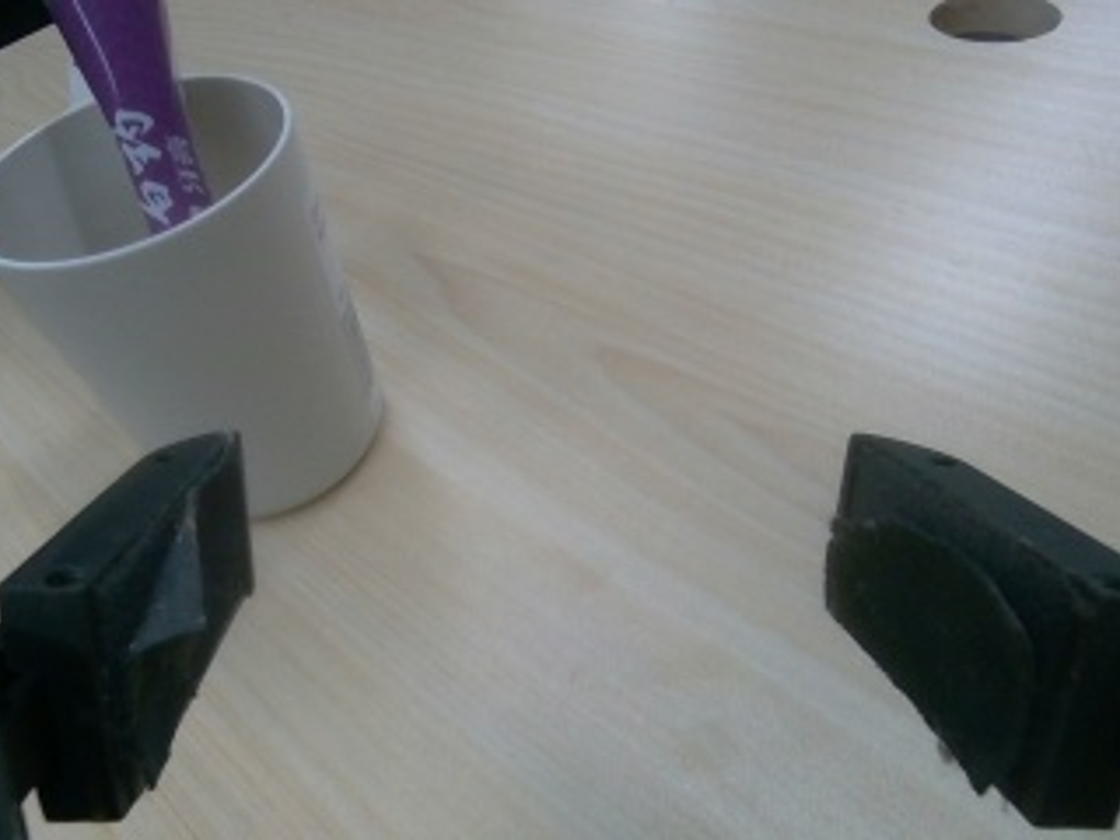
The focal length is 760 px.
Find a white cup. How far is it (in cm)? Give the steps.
Location: (194, 316)
Edge pixels: (59, 349), (335, 259)
Span in pixels = √((335 - 59)² + (349 - 259)²) = 290 px
Physical span ≈ 6.6 cm
Distance from the camera = focal length · physical span / span in pixels = 760 · 6.6 / 290 = 17.3 cm
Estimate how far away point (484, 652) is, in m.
0.184
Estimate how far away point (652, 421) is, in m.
0.221
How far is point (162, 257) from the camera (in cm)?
15.0
